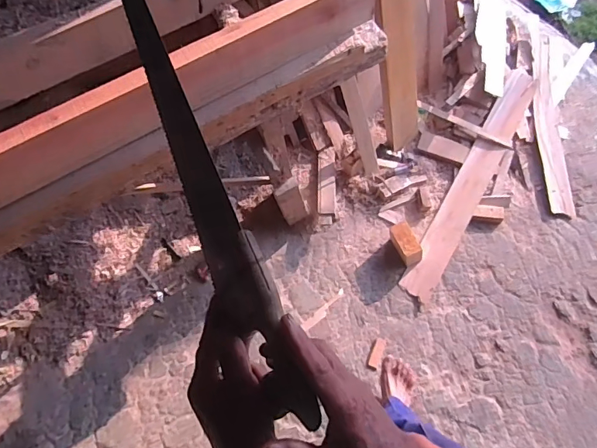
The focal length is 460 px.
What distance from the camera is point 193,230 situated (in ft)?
5.048

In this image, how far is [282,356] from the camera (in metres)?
0.382

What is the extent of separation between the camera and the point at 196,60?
82.0cm

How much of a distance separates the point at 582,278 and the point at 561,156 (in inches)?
17.66

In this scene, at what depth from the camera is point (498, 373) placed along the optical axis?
1.346 meters

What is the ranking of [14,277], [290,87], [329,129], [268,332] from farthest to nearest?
[329,129] → [14,277] → [290,87] → [268,332]

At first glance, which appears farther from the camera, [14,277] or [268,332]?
[14,277]

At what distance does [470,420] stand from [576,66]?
1.449 m

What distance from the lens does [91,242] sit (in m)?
1.410

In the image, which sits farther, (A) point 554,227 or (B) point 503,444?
(A) point 554,227

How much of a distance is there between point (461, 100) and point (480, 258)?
0.596 meters

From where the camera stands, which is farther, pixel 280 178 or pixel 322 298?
pixel 322 298

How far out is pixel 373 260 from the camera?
1.525 metres

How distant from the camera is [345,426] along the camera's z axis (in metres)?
0.362

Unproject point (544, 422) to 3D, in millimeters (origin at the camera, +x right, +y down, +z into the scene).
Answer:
(693, 557, 1278)

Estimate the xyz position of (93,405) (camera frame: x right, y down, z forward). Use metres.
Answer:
(-0.595, 0.528, 1.374)

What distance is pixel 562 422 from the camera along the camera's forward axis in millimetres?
1273

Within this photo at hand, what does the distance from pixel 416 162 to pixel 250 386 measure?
1.340 meters

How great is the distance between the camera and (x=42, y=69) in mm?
1096

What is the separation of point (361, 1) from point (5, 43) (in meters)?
0.808

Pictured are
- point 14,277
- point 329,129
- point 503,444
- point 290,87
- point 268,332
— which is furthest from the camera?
point 329,129

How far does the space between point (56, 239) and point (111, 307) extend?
0.856 feet

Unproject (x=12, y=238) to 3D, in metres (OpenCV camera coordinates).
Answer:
(-0.546, 0.027, 0.898)
